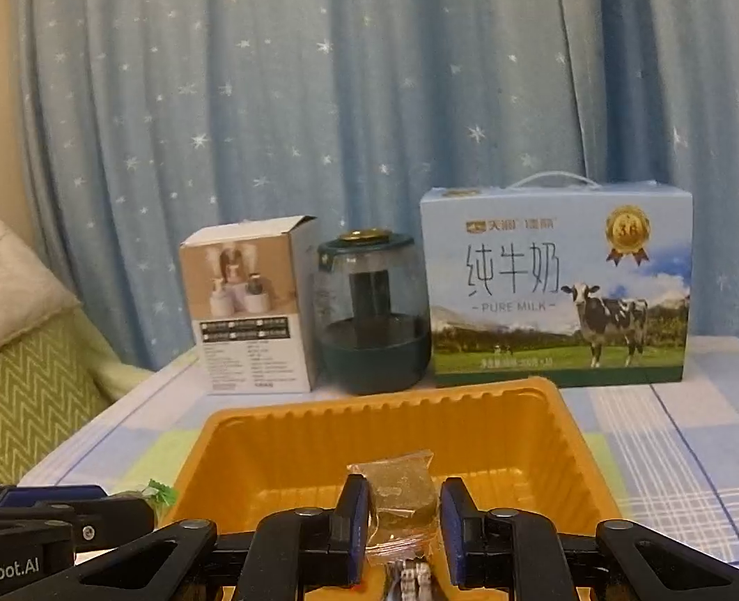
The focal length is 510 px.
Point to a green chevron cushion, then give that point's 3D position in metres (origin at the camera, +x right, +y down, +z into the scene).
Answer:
(9, 398), at (-0.816, 0.190, 0.956)

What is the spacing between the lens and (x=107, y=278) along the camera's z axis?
1299 mm

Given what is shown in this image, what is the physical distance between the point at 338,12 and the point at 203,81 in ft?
1.053

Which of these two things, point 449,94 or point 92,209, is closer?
point 449,94

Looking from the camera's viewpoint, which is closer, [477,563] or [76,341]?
[477,563]

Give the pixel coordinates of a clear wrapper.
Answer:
[398,489]

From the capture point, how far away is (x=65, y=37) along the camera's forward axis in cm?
112.5

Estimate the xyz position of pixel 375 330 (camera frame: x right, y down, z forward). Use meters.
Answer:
(0.006, 0.031, 0.541)

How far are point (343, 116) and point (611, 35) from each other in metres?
0.438

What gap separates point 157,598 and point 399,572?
24.8 centimetres

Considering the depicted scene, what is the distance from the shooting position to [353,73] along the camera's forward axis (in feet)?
2.632

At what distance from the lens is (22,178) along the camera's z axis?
4.453 feet

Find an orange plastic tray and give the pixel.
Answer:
(572, 440)

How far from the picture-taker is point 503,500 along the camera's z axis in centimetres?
34.7

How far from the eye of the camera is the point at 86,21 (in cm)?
110.7

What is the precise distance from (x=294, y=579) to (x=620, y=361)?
50.1 centimetres

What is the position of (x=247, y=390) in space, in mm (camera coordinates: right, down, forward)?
(-142, 101, 589)

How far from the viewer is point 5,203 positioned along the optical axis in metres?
1.302

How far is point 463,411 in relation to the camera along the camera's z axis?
0.376m

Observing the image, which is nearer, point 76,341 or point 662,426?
point 662,426
